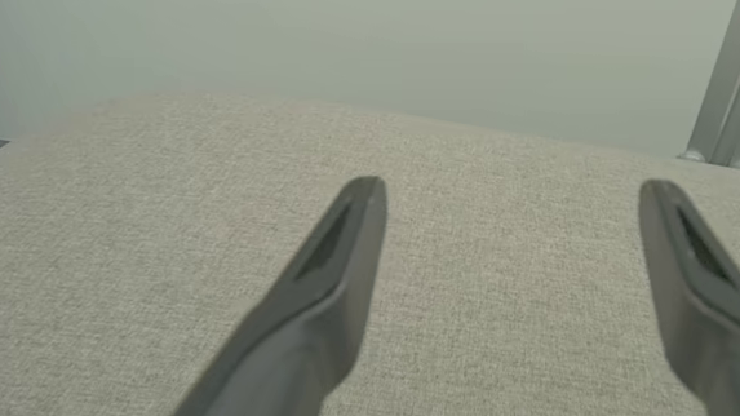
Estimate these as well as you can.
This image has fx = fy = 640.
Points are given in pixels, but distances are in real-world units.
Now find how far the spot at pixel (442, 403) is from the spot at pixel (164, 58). 0.697 metres.
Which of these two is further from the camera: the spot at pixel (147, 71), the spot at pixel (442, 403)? The spot at pixel (147, 71).
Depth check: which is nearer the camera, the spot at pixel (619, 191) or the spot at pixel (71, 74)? The spot at pixel (619, 191).
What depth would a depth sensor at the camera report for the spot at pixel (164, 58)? 0.828 metres.
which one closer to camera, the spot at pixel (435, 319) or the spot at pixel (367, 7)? The spot at pixel (435, 319).
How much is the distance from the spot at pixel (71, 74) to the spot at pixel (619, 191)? 0.748 metres.
